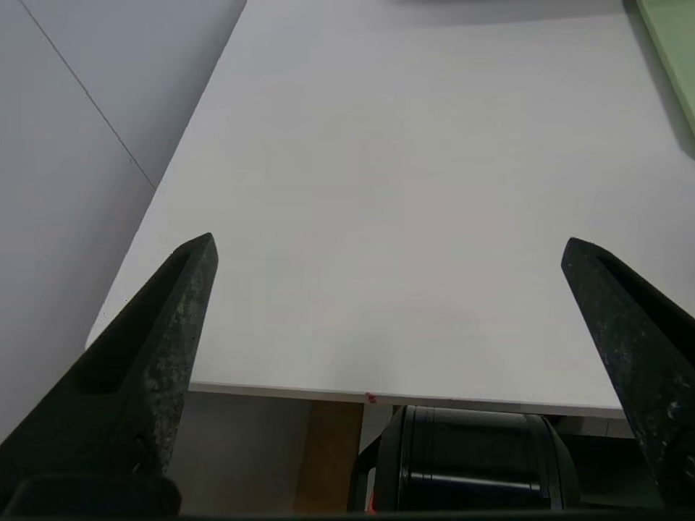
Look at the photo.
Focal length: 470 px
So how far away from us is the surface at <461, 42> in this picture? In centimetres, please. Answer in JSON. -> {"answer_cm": 47.0}
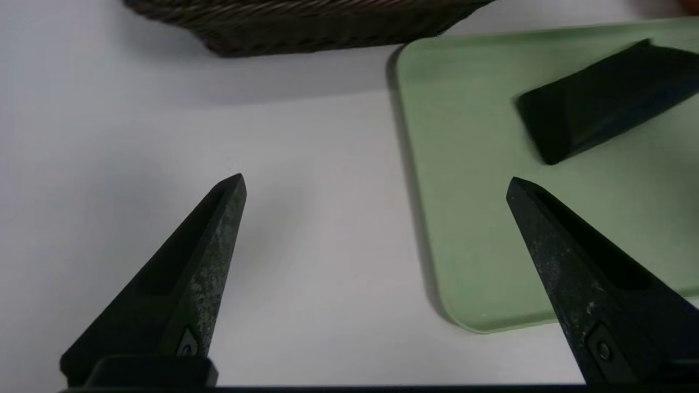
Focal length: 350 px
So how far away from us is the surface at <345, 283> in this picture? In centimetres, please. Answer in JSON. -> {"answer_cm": 28.7}
